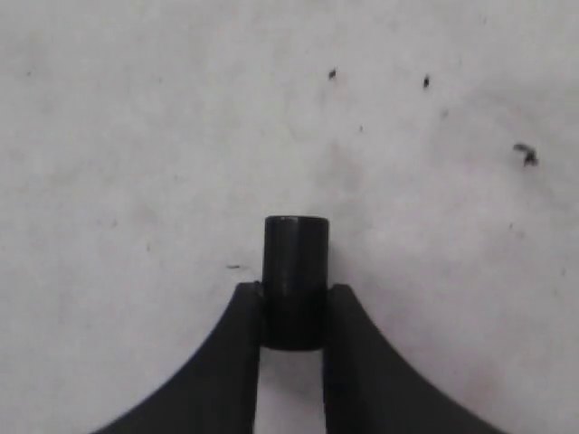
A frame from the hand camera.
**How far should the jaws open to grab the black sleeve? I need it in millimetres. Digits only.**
17

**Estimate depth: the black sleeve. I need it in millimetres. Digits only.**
114

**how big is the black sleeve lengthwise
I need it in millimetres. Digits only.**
34

